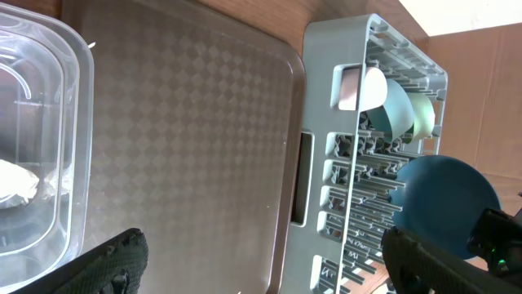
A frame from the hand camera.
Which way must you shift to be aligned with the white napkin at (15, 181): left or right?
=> Left, no doubt.
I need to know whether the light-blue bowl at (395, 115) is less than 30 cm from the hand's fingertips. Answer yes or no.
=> No
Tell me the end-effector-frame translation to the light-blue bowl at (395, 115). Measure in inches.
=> It's 8.6 in right, 2.8 in down and 13.6 in forward in the gripper's frame.
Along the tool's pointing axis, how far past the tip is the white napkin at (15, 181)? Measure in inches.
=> Around 3.2 in to go.
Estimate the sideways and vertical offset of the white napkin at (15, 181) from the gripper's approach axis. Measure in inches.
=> Aligning the claw with the white napkin at (15, 181) in the gripper frame takes 6.7 in left and 1.2 in down.
